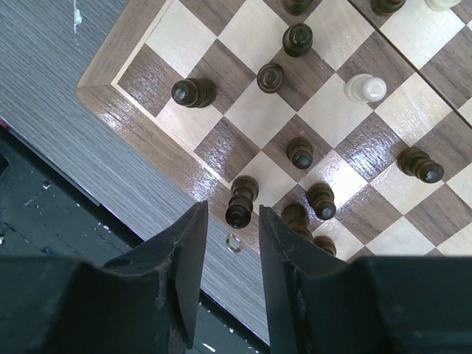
1. Does the end effector need a leftward or rightward shift to align with the checked wooden chessboard at <163, 42>?
left
2. How far does the TCP still need to travel forward to reach the level of the checked wooden chessboard at <163, 42> (centimeters)?
roughly 8.1 cm
3. From the wrist camera view, how far is the dark brown pawn at <245, 188> from the fingertips (centimeters)?
roughly 2.3 cm
